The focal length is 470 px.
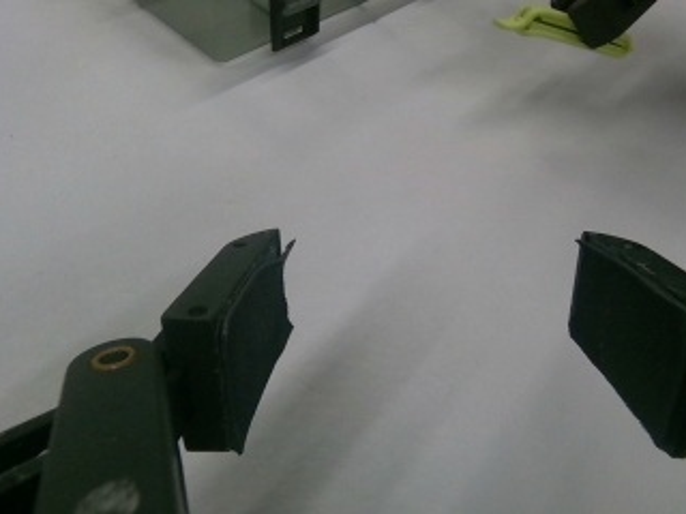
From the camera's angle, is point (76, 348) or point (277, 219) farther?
point (277, 219)

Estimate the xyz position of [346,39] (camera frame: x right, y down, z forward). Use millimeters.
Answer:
(2, -108, 230)

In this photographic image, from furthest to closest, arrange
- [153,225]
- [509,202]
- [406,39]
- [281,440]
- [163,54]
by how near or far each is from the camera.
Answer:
[406,39]
[163,54]
[509,202]
[153,225]
[281,440]

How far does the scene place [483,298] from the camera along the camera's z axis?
15.7 centimetres

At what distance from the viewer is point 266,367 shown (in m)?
0.09

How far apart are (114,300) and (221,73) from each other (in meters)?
0.11

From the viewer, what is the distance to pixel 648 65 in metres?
0.26

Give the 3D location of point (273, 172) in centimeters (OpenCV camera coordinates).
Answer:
(-2.6, -3.2, 17.6)

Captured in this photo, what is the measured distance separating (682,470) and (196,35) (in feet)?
0.81

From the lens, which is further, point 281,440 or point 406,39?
point 406,39

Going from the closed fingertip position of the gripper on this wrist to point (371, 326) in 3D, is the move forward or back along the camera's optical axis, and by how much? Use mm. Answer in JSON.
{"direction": "forward", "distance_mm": 35}

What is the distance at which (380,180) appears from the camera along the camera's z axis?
0.18 meters

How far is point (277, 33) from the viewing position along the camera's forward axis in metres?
0.20

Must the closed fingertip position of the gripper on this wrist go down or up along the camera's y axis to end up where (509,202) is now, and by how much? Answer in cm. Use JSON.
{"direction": "up", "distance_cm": 2.9}

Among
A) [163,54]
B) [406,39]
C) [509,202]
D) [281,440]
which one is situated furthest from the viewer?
[406,39]

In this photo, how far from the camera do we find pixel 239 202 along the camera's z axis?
0.17 meters

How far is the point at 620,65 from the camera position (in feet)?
0.84

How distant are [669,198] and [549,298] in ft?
0.31

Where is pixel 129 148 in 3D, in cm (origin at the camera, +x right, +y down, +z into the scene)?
(-7.6, -3.9, 17.3)

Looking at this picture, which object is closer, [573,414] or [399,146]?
[573,414]

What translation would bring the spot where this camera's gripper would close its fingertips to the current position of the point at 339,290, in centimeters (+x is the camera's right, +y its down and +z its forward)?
(-2.0, 0.4, 4.1)

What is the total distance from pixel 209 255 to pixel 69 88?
0.313ft

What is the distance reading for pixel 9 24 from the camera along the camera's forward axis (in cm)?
20.1

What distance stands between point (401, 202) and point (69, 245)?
11.1cm

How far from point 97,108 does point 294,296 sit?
109 millimetres

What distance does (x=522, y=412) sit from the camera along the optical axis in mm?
136

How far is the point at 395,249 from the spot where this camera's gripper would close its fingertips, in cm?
5.3
